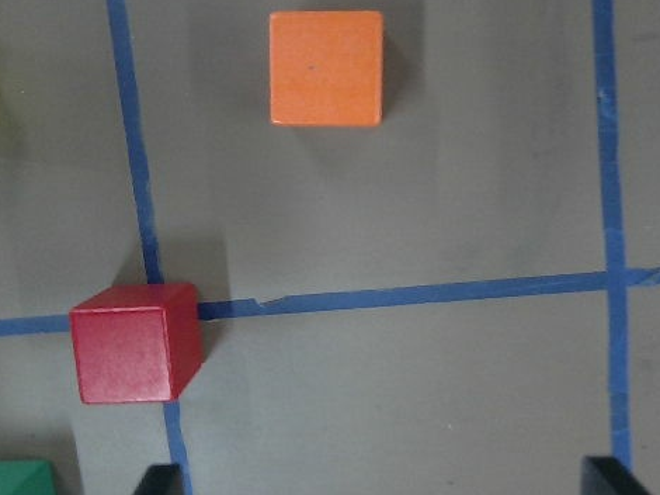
### Which vertical edge of the picture, right or left, is nearest to the red block seen at (135,333)?
Options: left | right
left

### Taking the red block seen at (135,333) as zero, is the gripper's sideways error toward the camera's right or left?
Options: right | left
right

